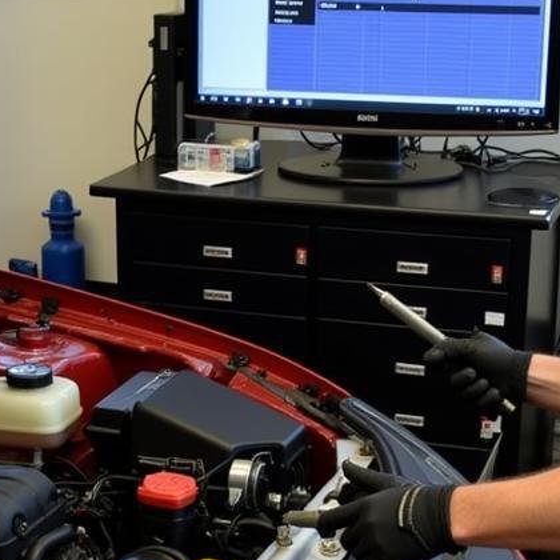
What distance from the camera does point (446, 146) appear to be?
398 centimetres

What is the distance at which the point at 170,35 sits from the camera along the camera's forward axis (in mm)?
3820

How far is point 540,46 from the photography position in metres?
3.50

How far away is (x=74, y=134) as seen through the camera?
4.77 meters

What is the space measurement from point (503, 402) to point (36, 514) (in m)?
0.79

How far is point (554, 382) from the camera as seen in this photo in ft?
7.01

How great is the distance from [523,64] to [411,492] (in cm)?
204

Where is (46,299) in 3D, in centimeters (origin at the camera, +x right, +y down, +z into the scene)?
(-41, 3, 251)

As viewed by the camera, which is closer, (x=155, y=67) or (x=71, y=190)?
(x=155, y=67)

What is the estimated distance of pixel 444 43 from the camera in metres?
3.58

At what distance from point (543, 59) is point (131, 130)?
163 cm

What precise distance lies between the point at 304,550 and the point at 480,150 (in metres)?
2.30

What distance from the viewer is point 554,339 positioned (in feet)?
13.3

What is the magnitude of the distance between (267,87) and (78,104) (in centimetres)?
121

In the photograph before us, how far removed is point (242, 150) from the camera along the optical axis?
3755 millimetres

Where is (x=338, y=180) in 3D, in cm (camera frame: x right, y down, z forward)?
(14, -24, 360)

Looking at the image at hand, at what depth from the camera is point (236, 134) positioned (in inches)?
168

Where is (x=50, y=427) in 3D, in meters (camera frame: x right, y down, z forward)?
(-0.33, 0.21, 2.04)

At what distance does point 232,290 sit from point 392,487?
1.82 meters
